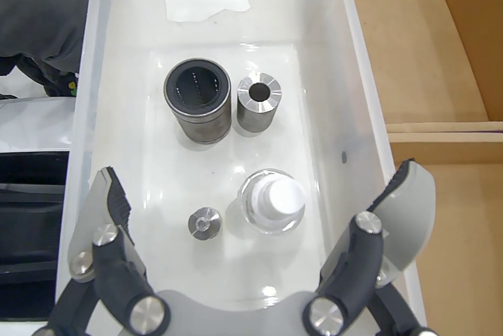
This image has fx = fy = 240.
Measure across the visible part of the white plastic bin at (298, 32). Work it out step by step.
Actual size ≈ 19.5 cm
Opposite edges: (75, 111), (387, 140)
Size in the image = √((387 - 75)² + (140 - 111)²) = 313 px
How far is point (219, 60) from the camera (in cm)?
26.9
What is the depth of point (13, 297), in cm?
43.3
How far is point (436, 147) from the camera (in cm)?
18.9
